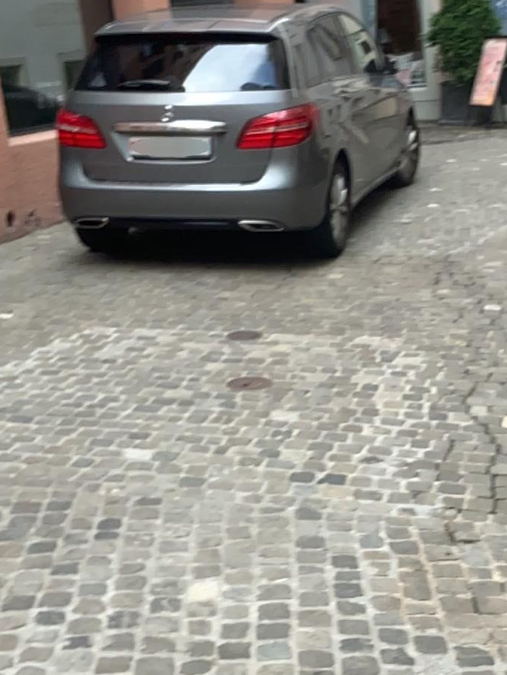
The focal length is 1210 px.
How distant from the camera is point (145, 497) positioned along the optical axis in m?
4.09

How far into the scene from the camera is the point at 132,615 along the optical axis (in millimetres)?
3293

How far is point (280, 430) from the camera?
4.68 meters

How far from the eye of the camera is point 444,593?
3.38 m

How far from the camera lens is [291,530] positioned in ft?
12.5

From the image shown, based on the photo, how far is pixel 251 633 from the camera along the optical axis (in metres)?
3.19

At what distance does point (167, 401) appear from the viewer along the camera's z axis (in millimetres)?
5027
